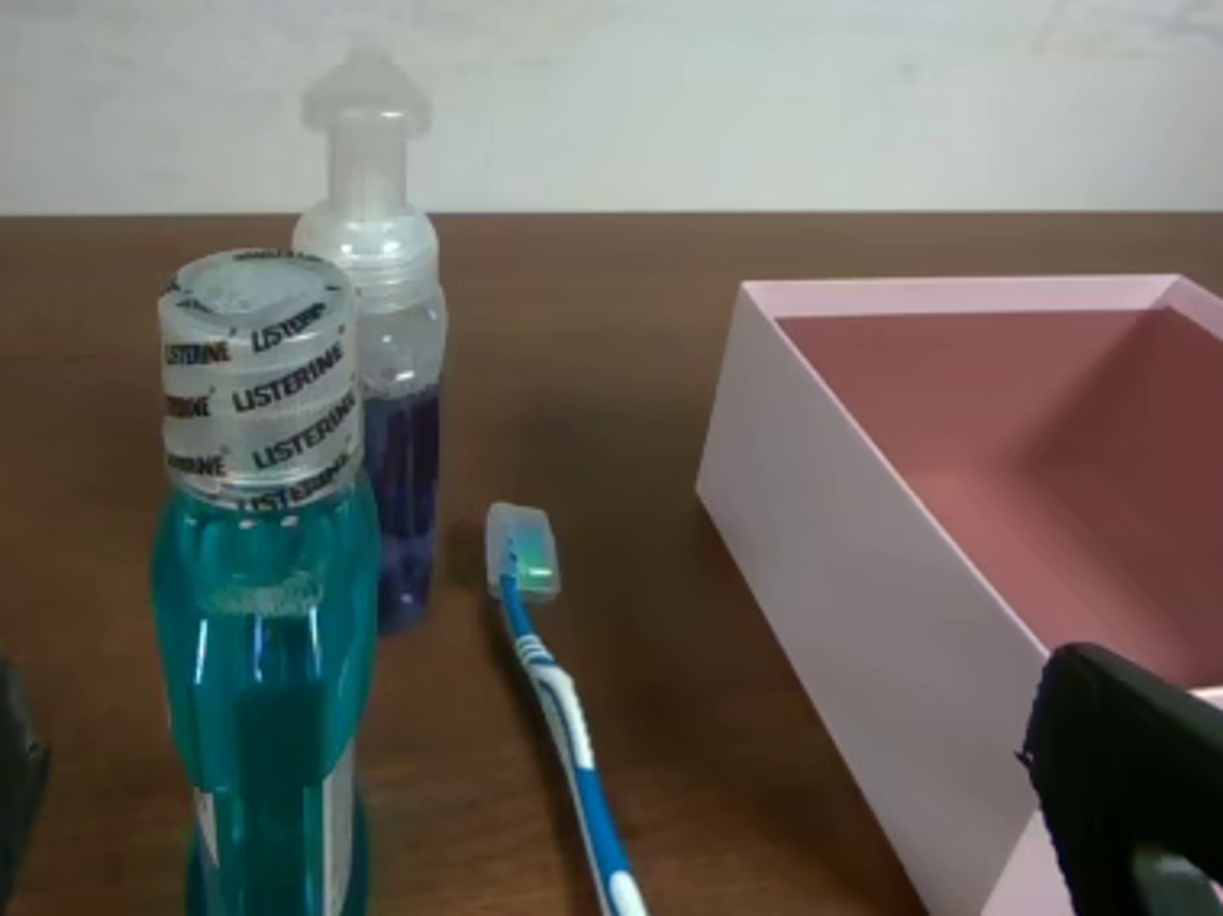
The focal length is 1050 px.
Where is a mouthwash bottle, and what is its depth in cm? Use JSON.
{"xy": [266, 546], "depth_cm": 16.6}
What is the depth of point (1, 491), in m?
0.380
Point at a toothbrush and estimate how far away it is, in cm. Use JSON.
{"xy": [524, 578], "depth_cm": 34.8}
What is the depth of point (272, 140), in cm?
59.2
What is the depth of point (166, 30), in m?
0.550
